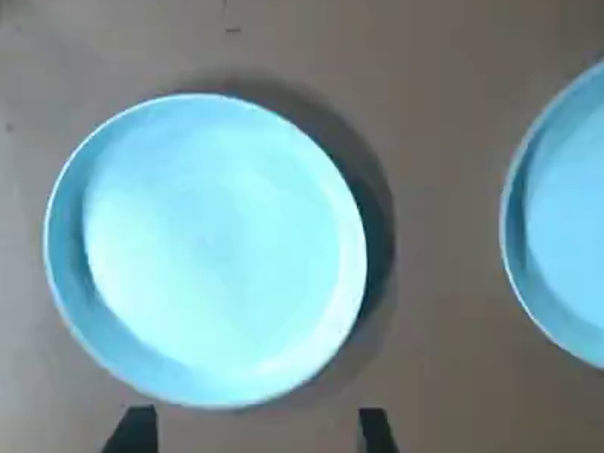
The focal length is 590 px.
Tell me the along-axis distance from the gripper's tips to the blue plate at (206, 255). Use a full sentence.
Only counting the approach direction, the blue plate at (206, 255) is forward of the fingertip plane by 0.209m.
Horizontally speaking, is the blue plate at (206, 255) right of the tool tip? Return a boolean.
false
